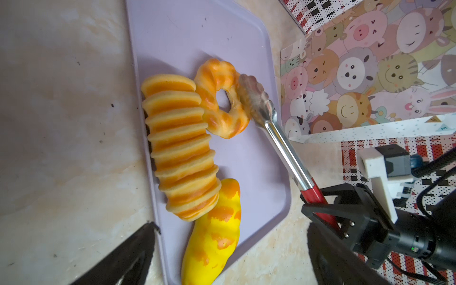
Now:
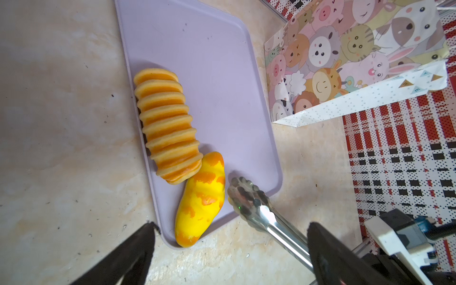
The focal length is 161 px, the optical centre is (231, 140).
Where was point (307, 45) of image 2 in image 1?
[336, 63]
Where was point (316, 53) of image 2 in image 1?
[347, 74]
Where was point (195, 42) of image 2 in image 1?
[214, 42]
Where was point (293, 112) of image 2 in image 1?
[310, 132]
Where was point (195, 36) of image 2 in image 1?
[215, 35]
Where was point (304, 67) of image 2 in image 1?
[329, 86]
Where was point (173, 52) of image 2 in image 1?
[190, 52]
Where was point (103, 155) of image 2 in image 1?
[96, 187]
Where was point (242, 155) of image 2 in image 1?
[254, 177]
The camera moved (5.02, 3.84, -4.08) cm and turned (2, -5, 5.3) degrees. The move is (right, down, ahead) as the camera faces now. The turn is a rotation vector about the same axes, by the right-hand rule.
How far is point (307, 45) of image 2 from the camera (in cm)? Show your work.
In image 1: (336, 63)
Lens distortion: small, but non-square pixels can throw off triangulation
Depth by eye ≈ 31.8 cm
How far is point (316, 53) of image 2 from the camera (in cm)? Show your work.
In image 1: (347, 74)
Lens distortion: small, but non-square pixels can throw off triangulation
Depth by eye ≈ 30.4 cm
